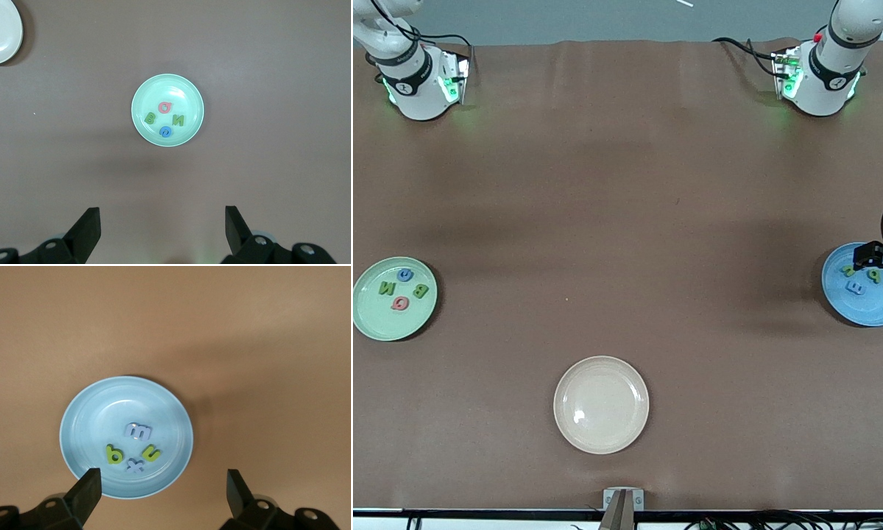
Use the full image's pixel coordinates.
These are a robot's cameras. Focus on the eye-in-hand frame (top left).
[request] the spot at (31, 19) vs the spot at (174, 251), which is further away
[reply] The spot at (174, 251)
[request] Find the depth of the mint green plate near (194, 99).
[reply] 584 millimeters
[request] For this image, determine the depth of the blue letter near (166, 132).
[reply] 604 millimeters
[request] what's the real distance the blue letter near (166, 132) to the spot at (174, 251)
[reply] 386 millimeters
